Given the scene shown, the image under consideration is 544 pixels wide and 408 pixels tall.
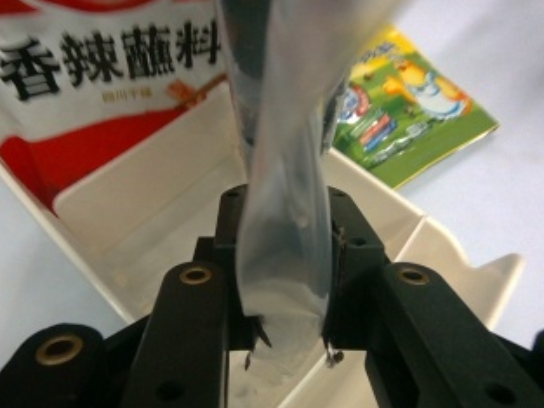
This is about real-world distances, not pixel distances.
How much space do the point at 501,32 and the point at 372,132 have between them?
0.240m

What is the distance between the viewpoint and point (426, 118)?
28.8 cm

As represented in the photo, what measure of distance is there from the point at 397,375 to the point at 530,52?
432 millimetres

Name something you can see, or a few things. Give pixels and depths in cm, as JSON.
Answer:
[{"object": "red-and-white sauce packet", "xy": [94, 75], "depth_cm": 17.9}]

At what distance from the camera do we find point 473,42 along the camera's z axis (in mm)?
387

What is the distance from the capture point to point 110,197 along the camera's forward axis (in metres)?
0.198

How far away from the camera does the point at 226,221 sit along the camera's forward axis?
0.090 m

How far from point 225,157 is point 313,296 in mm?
199

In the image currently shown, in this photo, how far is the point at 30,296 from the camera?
0.206 metres

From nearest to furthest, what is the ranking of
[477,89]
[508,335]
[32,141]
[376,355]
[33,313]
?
[376,355], [32,141], [33,313], [508,335], [477,89]

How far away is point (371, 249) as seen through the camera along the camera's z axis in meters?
0.080

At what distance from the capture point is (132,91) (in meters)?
0.194

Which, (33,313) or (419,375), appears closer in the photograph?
(419,375)

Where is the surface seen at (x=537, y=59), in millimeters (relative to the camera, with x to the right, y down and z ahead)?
(257, -140, 382)

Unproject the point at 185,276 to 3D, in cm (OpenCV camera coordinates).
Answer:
(-1.7, 1.5, 7.4)

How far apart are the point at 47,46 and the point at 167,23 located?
0.179 feet

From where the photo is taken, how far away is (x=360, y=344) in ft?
0.276

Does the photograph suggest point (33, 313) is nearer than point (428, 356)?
No
